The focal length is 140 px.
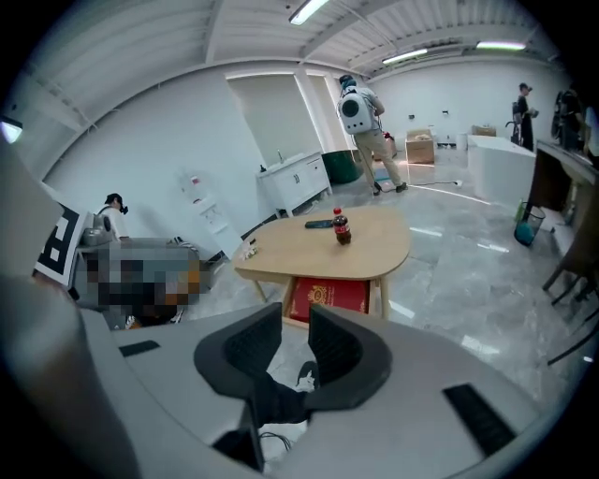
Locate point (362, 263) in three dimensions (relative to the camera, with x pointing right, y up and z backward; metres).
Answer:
(0.230, -0.094, -0.468)

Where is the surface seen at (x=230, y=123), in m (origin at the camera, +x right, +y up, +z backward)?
(-0.963, 1.652, -1.621)

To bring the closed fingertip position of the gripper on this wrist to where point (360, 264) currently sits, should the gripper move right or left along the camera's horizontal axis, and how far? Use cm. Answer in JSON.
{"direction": "right", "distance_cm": 23.0}

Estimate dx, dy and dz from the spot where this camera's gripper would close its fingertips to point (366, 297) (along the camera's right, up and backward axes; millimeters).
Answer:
(238, -149, -319)

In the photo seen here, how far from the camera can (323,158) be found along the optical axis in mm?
2297

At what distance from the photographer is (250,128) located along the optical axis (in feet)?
5.95

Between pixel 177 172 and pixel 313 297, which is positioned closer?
pixel 313 297

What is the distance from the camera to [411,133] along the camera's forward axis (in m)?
2.22

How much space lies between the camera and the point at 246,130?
1782mm

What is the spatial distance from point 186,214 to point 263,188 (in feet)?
3.86

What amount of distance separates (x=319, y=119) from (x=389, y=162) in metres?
2.00

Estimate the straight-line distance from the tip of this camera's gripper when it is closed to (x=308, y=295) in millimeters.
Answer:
456

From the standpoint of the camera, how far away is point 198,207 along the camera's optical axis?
145.7 cm

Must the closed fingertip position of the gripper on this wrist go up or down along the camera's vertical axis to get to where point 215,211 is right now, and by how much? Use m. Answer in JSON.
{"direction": "up", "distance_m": 0.356}

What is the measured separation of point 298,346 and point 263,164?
230.1 centimetres

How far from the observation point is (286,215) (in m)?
2.31

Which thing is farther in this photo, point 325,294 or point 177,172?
point 177,172

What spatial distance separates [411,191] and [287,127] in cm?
225.4

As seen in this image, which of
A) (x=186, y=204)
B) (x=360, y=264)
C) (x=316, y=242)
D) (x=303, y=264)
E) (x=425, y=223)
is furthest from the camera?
(x=186, y=204)

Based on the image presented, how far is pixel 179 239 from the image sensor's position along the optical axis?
1589 millimetres

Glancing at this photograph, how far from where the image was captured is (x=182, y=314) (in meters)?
1.22

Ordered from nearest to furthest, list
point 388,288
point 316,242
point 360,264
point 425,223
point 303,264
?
point 360,264 < point 303,264 < point 316,242 < point 388,288 < point 425,223

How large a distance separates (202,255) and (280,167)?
1.66m

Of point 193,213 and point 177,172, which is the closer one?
point 177,172

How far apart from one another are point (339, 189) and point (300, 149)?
3.471 ft

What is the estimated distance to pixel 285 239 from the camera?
797 mm

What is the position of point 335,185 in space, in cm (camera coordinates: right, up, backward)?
(77.2, 102.9, -271.2)
